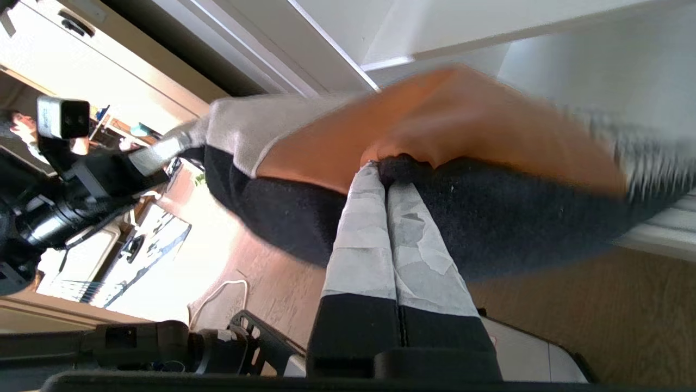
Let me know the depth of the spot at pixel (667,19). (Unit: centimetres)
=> About 75.9 cm.
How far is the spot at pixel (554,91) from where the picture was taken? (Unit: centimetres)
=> About 89.1 cm.
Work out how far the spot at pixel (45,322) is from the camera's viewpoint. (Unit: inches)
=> About 52.9 in.
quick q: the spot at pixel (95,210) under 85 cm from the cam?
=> Yes.
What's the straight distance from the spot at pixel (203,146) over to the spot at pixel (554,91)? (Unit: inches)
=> About 34.6 in.
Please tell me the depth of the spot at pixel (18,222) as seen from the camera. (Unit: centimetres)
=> About 38.0 cm.
